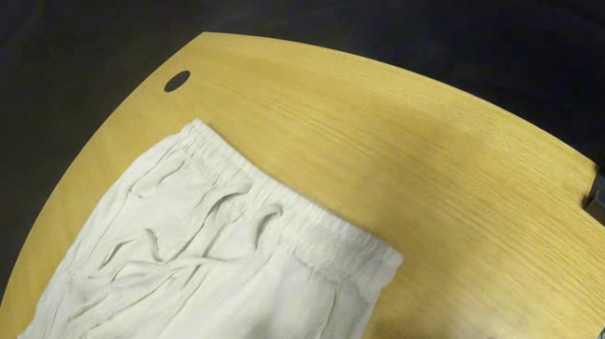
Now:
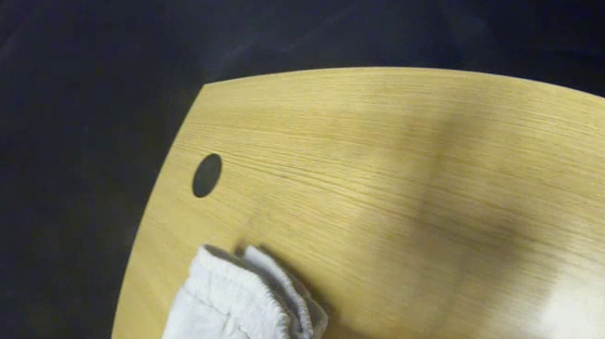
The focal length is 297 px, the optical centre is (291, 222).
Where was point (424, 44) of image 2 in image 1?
[389, 50]
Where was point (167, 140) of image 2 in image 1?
[155, 63]
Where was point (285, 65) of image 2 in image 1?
[270, 34]
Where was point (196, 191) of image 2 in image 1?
[164, 99]
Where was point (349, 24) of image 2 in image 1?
[334, 18]
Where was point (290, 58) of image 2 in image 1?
[276, 31]
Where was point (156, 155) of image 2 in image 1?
[142, 71]
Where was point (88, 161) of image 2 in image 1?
[93, 57]
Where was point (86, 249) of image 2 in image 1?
[55, 128]
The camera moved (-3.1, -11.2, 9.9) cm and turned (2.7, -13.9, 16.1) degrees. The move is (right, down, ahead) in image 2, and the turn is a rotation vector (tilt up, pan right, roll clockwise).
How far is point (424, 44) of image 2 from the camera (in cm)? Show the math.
Same point in image 1: (389, 50)
Lens distortion: too large to triangulate
Depth by eye: about 45.3 cm
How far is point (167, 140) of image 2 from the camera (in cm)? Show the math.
Same point in image 1: (155, 63)
Lens distortion: too large to triangulate
Depth by eye: about 45.7 cm
